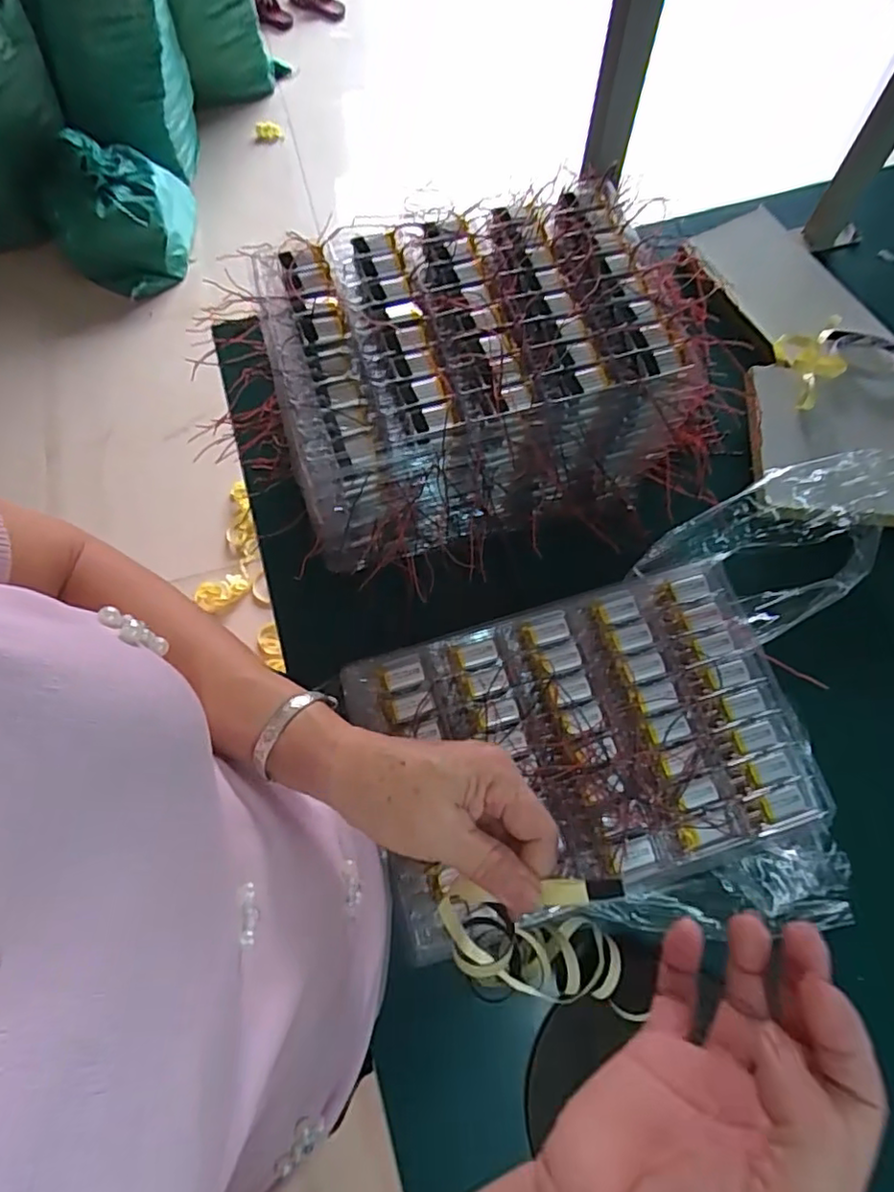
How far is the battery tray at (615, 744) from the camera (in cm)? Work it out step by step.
Opposite edges: (353, 723), (739, 609)
True span ~ 30.1 cm
Span in the image = sqrt((739 - 353)**2 + (723 - 609)**2) = 402 px
Focal length ~ 620 px
Depth = focal length * true span / span in the image = 620 * 30.1 / 402 = 46.4 cm
